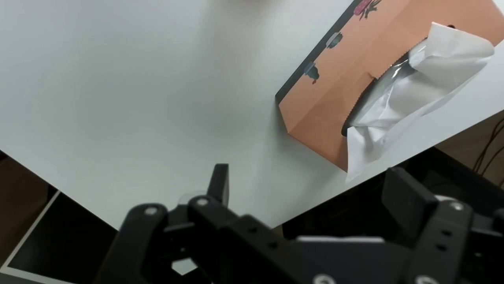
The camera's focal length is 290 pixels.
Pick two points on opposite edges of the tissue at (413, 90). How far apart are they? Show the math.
Real size ≈ 15.4 cm
Endpoints: (348, 160), (468, 33)
Size in the image = √((468 − 348)² + (160 − 33)²) = 175 px
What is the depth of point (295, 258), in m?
0.08
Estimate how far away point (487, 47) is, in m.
0.21
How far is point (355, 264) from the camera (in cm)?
8.5
